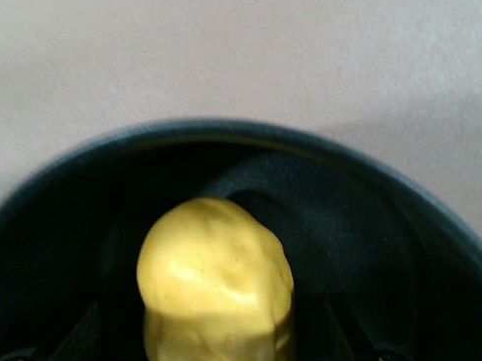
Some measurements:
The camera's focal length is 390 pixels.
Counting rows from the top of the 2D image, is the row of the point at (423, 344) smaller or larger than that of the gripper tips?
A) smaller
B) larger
B
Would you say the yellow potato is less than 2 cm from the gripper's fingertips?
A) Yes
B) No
B
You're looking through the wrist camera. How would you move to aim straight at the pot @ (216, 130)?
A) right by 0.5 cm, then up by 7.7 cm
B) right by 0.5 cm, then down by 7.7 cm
A
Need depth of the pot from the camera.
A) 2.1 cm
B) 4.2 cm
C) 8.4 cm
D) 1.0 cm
C
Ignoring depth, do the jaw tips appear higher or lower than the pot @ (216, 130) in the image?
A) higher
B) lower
B
